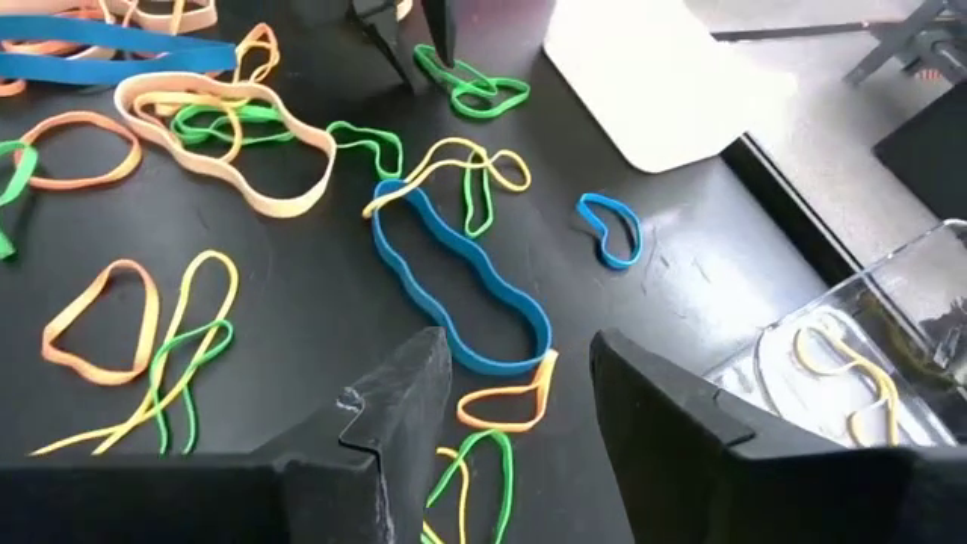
need to line up on the strap at (101,377), how much each way
Give it in mm. Roughly is fine.
left: 191 and down: 74

What's the forward offset of the strap at (101,377) from the fingertips along the tool axis in mm? Roughly is fine.
102

